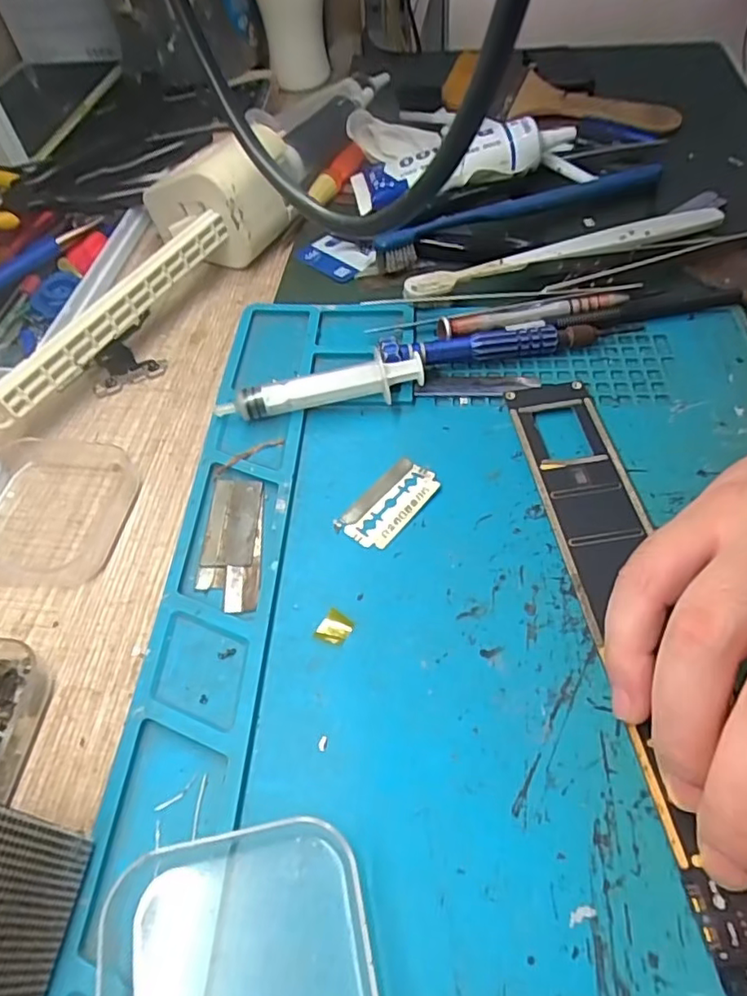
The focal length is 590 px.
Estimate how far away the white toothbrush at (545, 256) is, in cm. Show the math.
Edges: (402, 294), (725, 214)
Physical span across the view ≈ 17.3 cm
Apparent span = √((725 - 402)² + (294 - 214)²) = 333 px
Distance = focal length × physical span / apparent span = 590 × 17.3 / 333 = 30.7 cm
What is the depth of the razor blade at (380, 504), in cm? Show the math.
Edges: (354, 542), (429, 469)
Physical span across the view ≈ 4.1 cm
Apparent span = √((429 - 354)² + (542 - 469)²) = 105 px
Distance = focal length × physical span / apparent span = 590 × 4.1 / 105 = 23.0 cm
